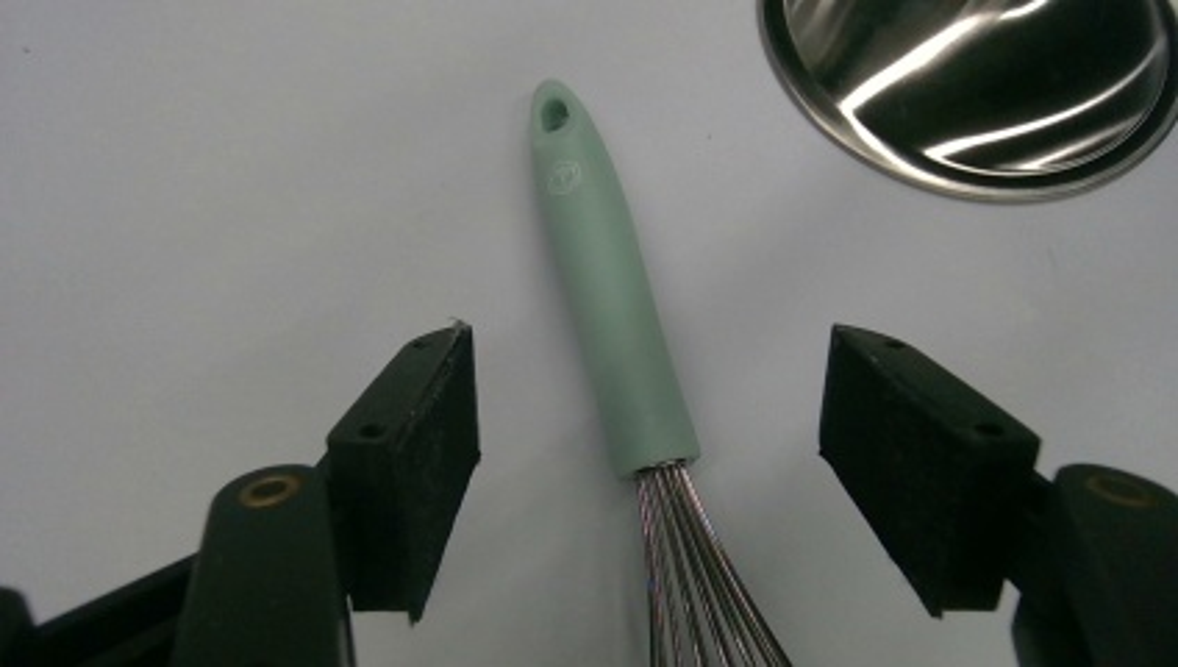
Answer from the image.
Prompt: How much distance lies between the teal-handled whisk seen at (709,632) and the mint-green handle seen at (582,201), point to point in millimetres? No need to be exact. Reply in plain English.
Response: Approximately 111 millimetres.

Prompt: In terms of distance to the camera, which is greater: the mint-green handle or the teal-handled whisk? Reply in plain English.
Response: My answer is the mint-green handle.

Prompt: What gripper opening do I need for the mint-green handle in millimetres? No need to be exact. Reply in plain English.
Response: Best guess: 22 millimetres.

